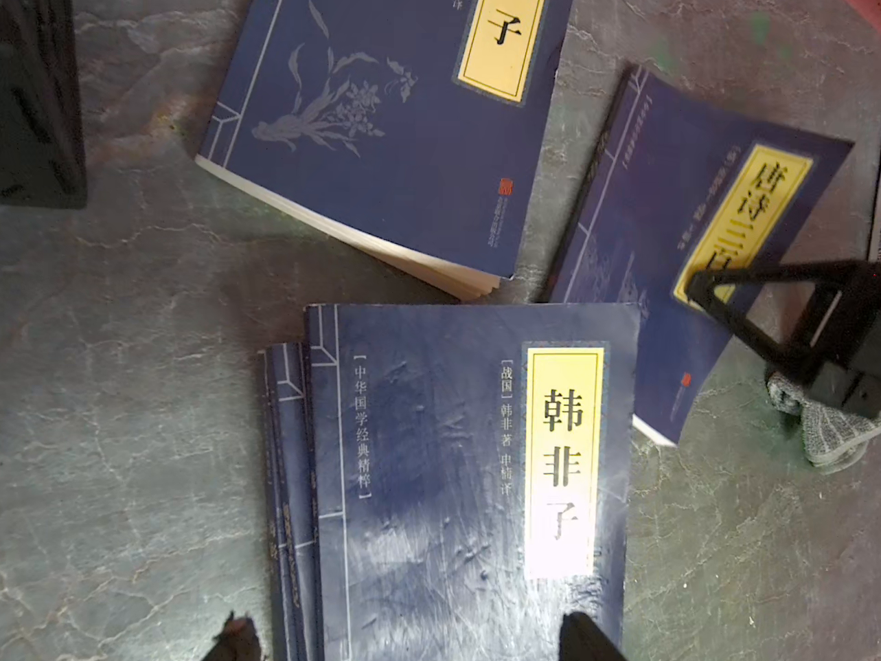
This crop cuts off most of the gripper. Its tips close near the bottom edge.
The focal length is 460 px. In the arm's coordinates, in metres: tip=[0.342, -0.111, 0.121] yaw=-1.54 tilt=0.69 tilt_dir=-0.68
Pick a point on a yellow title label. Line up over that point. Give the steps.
Yellow title label: pixel (496, 54)
Spot straight below the gripper: (312, 541)
Gap right in the picture ~ 0.086 m
Gap up in the picture ~ 0.191 m
Picture right, in the arm's axes = (cos(yaw), sin(yaw)) = (cos(-1.54), sin(-1.54)) = (0.031, -1.000)
Picture up, in the arm's axes = (-sin(yaw), cos(yaw)) = (1.000, 0.031)
Move = gap right * picture right + gap up * picture up = 0.086 * (0.031, -1.000) + 0.191 * (1.000, 0.031) = (0.194, -0.080) m
Goal = tip + move = (0.342, -0.111) + (0.194, -0.080) = (0.536, -0.191) m
Length of the move = sqrt(0.194**2 + (-0.080)**2) = 0.210 m
Lined up to begin with (within 0.02 m)? 0.210 >= 0.02, so no
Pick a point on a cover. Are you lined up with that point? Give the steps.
Cover: pixel (473, 403)
Spot straight below the gripper: (312, 541)
Gap right in the picture ~ 0.060 m
Gap up in the picture ~ 0.043 m
Picture right, in the arm's axes = (cos(yaw), sin(yaw)) = (cos(-1.54), sin(-1.54)) = (0.031, -1.000)
Picture up, in the arm's axes = (-sin(yaw), cos(yaw)) = (1.000, 0.031)
Move = gap right * picture right + gap up * picture up = 0.060 * (0.031, -1.000) + 0.043 * (1.000, 0.031) = (0.045, -0.059) m
Goal = tip + move = (0.342, -0.111) + (0.045, -0.059) = (0.387, -0.170) m
Length of the move = sqrt(0.045**2 + (-0.059)**2) = 0.074 m
Lined up (within 0.02 m)? 0.074 >= 0.02, so no
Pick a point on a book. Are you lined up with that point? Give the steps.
Book: pixel (377, 126)
Spot straight below the gripper: (312, 541)
Gap right in the picture ~ 0.033 m
Gap up in the picture ~ 0.152 m
Picture right, in the arm's axes = (cos(yaw), sin(yaw)) = (cos(-1.54), sin(-1.54)) = (0.031, -1.000)
Picture up, in the arm's axes = (-sin(yaw), cos(yaw)) = (1.000, 0.031)
Move = gap right * picture right + gap up * picture up = 0.033 * (0.031, -1.000) + 0.152 * (1.000, 0.031) = (0.153, -0.028) m
Goal = tip + move = (0.342, -0.111) + (0.153, -0.028) = (0.495, -0.139) m
Length of the move = sqrt(0.153**2 + (-0.028)**2) = 0.156 m
Lined up (within 0.02 m)? 0.156 >= 0.02, so no
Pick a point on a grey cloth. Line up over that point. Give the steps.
Grey cloth: pixel (835, 435)
Spot straight below the gripper: (312, 541)
Gap right in the picture ~ 0.410 m
Gap up in the picture ~ 0.016 m
Picture right, in the arm's axes = (cos(yaw), sin(yaw)) = (cos(-1.54), sin(-1.54)) = (0.031, -1.000)
Picture up, in the arm's axes = (-sin(yaw), cos(yaw)) = (1.000, 0.031)
Move = gap right * picture right + gap up * picture up = 0.410 * (0.031, -1.000) + 0.016 * (1.000, 0.031) = (0.029, -0.410) m
Goal = tip + move = (0.342, -0.111) + (0.029, -0.410) = (0.371, -0.521) m
Length of the move = sqrt(0.029**2 + (-0.410)**2) = 0.411 m
Lined up to begin with (within 0.02 m)? 0.411 >= 0.02, so no
